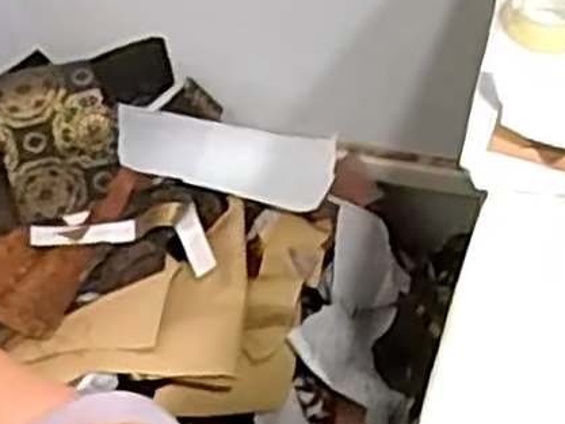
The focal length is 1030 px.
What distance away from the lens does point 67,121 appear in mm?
910

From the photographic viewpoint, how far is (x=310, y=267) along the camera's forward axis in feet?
2.884

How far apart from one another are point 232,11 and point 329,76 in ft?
0.320

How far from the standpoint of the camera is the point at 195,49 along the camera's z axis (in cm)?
91.5

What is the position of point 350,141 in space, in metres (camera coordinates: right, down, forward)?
(0.062, -0.063, 0.932)

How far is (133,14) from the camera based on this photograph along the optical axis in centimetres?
90.8

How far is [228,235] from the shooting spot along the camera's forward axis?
2.870 feet

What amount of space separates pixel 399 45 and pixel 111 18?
256 millimetres

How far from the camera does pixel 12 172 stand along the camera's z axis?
913 mm

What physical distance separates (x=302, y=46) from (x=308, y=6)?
0.158 feet

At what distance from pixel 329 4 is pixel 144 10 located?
170 millimetres

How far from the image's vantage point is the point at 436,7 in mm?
793

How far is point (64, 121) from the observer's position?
0.910 metres

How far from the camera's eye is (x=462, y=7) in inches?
30.72

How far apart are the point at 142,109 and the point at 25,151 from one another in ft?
0.383

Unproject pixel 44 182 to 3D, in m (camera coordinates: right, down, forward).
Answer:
(-0.204, -0.025, 0.922)

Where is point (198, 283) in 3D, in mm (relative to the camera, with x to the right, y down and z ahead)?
(-67, 59, 848)

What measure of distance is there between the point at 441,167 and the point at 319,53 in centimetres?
14.9
